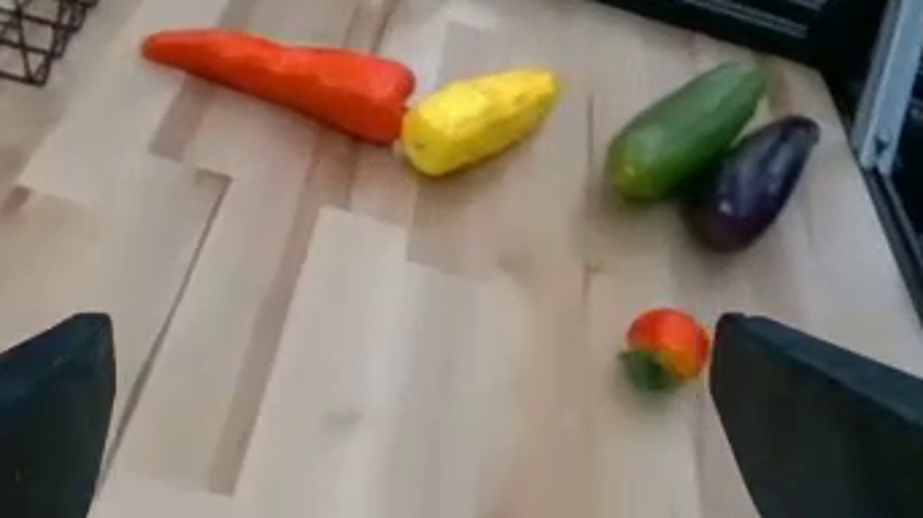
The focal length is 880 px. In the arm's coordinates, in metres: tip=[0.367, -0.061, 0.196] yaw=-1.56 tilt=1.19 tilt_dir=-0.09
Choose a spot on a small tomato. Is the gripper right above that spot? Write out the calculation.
Small tomato: at (662, 346)
Where the gripper would land: below the picture
Error right in the picture ≈ 0.172 m
Error up in the picture ≈ 0.160 m
Picture right, in the arm's axes = (cos(yaw), sin(yaw)) = (cos(-1.56), sin(-1.56)) = (0.011, -1.000)
Picture up, in the arm's axes = (-sin(yaw), cos(yaw)) = (1.000, 0.011)
Move = error right × picture right + error up × picture up = 0.172 × (0.011, -1.000) + 0.160 × (1.000, 0.011) = (0.162, -0.170) m
Goal = tip + move = (0.367, -0.061) + (0.162, -0.170) = (0.529, -0.231) m
Length of the move = √(0.162² + (-0.170)²) = 0.235 m
Lined up (within 0.02 m)? 0.235 ≥ 0.02, so no
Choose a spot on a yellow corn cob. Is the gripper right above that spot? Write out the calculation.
Yellow corn cob: at (481, 117)
Where the gripper would land: below the picture
Error right in the picture ≈ 0.102 m
Error up in the picture ≈ 0.283 m
Picture right, in the arm's axes = (cos(yaw), sin(yaw)) = (cos(-1.56), sin(-1.56)) = (0.011, -1.000)
Picture up, in the arm's axes = (-sin(yaw), cos(yaw)) = (1.000, 0.011)
Move = error right × picture right + error up × picture up = 0.102 × (0.011, -1.000) + 0.283 × (1.000, 0.011) = (0.284, -0.099) m
Goal = tip + move = (0.367, -0.061) + (0.284, -0.099) = (0.651, -0.160) m
Length of the move = √(0.284² + (-0.099)²) = 0.301 m
Lined up (within 0.02 m)? 0.301 ≥ 0.02, so no
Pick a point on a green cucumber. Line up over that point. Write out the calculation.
Green cucumber: at (684, 130)
Where the gripper would land: below the picture
Error right in the picture ≈ 0.217 m
Error up in the picture ≈ 0.301 m
Picture right, in the arm's axes = (cos(yaw), sin(yaw)) = (cos(-1.56), sin(-1.56)) = (0.011, -1.000)
Picture up, in the arm's axes = (-sin(yaw), cos(yaw)) = (1.000, 0.011)
Move = error right × picture right + error up × picture up = 0.217 × (0.011, -1.000) + 0.301 × (1.000, 0.011) = (0.303, -0.214) m
Goal = tip + move = (0.367, -0.061) + (0.303, -0.214) = (0.670, -0.275) m
Length of the move = √(0.303² + (-0.214)²) = 0.371 m
Already lined up (within 0.02 m)? 0.371 ≥ 0.02, so no
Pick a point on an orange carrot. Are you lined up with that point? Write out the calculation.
Orange carrot: at (282, 76)
Where the gripper would land: below the picture
Error right in the picture ≈ 0.002 m
Error up in the picture ≈ 0.303 m
Picture right, in the arm's axes = (cos(yaw), sin(yaw)) = (cos(-1.56), sin(-1.56)) = (0.011, -1.000)
Picture up, in the arm's axes = (-sin(yaw), cos(yaw)) = (1.000, 0.011)
Move = error right × picture right + error up × picture up = 0.002 × (0.011, -1.000) + 0.303 × (1.000, 0.011) = (0.303, 0.001) m
Goal = tip + move = (0.367, -0.061) + (0.303, 0.001) = (0.670, -0.060) m
Length of the move = √(0.303² + 0.001²) = 0.303 m
Lined up (within 0.02 m)? 0.303 ≥ 0.02, so no
